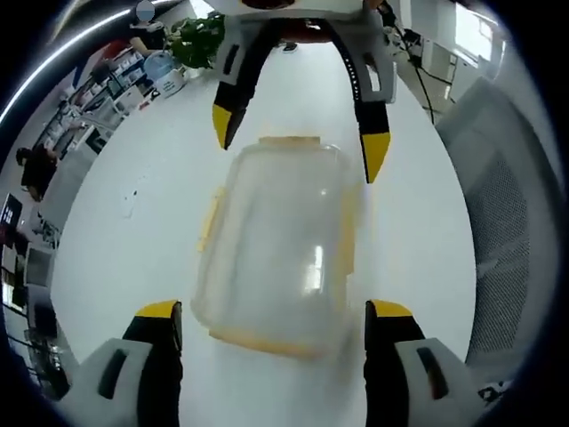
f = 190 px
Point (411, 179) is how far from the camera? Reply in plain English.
From the viewpoint of this photo, point (411, 179) is 21.2 cm away.
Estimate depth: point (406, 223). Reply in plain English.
Relative to the camera, point (406, 223) sits at a depth of 18.8 cm.
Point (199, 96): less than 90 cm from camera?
yep
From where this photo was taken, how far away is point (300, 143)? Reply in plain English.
Point (300, 143) sits 26.8 cm from the camera.
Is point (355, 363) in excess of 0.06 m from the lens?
yep
